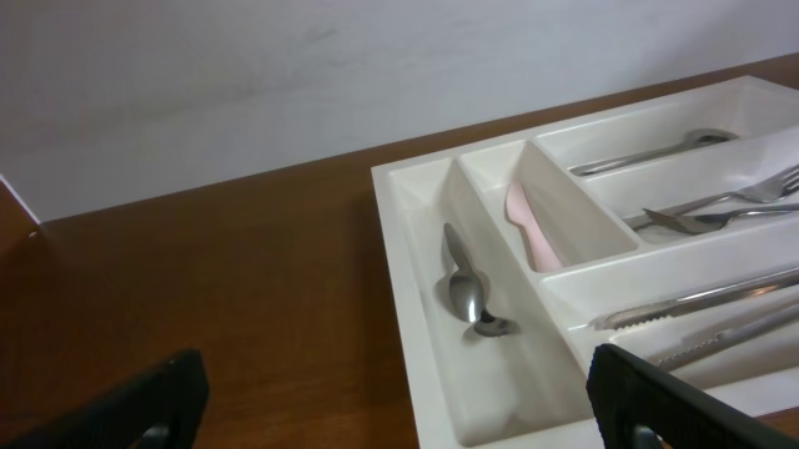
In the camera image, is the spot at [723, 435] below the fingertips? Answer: Yes.
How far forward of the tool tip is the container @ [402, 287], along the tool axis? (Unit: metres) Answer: 0.167 metres.
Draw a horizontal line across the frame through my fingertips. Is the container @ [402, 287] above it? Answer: Yes.
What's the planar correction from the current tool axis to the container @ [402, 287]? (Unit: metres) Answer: Right by 0.002 metres, down by 0.093 metres.
